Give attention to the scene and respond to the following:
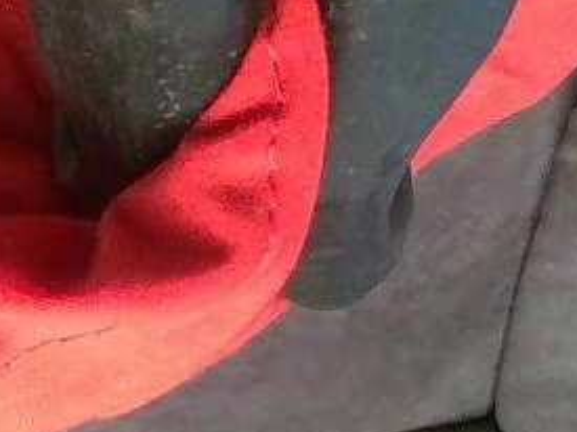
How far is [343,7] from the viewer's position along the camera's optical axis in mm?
57

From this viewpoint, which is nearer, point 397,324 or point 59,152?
point 59,152

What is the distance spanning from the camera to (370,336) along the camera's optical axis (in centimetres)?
52.5

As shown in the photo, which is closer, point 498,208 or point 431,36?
point 431,36

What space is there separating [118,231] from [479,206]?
419mm

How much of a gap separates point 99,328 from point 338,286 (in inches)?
1.04

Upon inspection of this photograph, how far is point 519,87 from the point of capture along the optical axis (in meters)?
0.099

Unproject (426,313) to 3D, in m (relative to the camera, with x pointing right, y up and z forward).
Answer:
(0.083, -0.060, 0.520)

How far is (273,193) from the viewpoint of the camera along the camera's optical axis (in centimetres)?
6.1

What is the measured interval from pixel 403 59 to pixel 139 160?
21 mm

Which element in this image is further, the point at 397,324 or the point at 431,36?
the point at 397,324

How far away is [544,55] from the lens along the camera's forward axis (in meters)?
0.098

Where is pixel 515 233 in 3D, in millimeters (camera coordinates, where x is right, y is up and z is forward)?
(125, -11, 491)

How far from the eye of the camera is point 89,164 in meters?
0.067

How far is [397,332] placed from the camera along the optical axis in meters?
0.528

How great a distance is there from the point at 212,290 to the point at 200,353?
0.45 inches

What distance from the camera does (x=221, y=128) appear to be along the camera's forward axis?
60 mm

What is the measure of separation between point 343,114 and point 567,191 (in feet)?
1.350

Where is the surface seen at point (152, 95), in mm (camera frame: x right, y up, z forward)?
(-10, 9, 59)

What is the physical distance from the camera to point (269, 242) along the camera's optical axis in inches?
2.46
